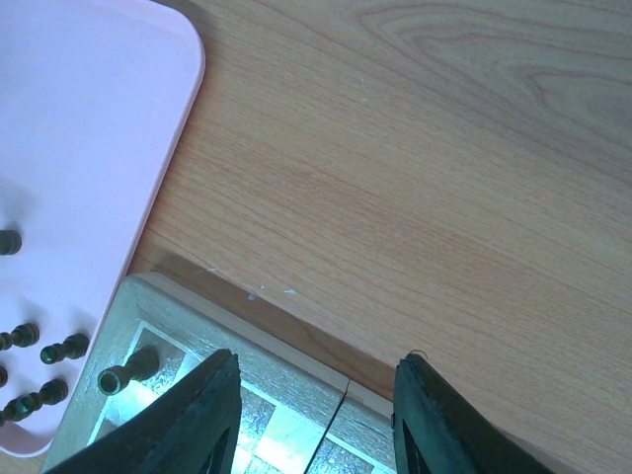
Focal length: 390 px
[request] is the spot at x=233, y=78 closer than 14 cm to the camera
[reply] No
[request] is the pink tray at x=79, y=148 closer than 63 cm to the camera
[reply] Yes
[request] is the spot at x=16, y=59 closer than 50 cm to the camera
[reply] Yes
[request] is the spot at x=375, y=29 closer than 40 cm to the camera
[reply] Yes
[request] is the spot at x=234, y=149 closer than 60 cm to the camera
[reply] Yes
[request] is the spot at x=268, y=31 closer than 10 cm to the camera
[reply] No
